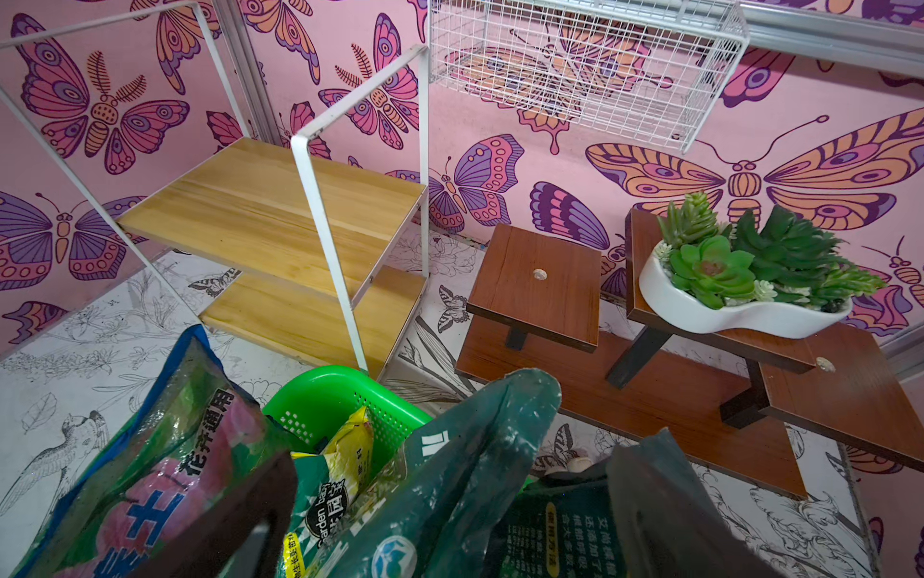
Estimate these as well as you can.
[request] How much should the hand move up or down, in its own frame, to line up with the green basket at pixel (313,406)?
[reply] down by 20.6 centimetres
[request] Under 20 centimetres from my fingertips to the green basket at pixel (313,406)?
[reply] nope
